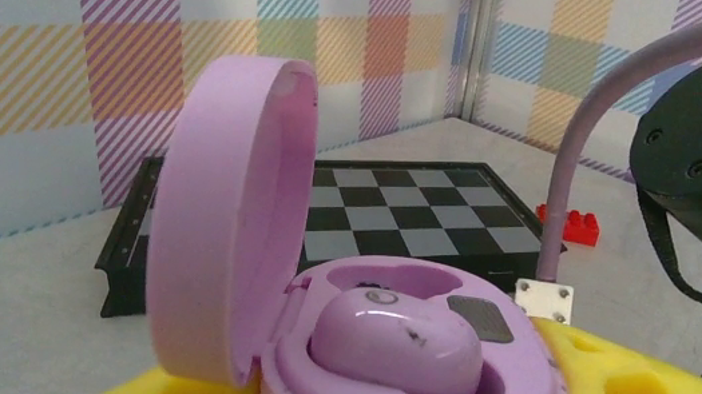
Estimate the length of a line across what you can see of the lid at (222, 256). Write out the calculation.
True size ≈ 3.6 cm
Edges: (202, 378), (256, 56)
Apparent size = √((256 - 202)² + (378 - 56)²) = 326 px
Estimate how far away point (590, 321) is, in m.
0.425
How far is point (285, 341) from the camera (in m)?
0.065
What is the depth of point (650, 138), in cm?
18.2
